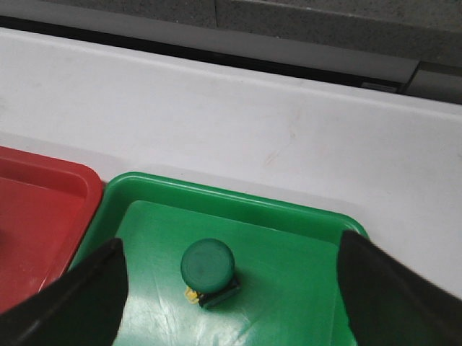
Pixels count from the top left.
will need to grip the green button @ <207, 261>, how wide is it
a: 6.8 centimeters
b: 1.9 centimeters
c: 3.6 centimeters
c

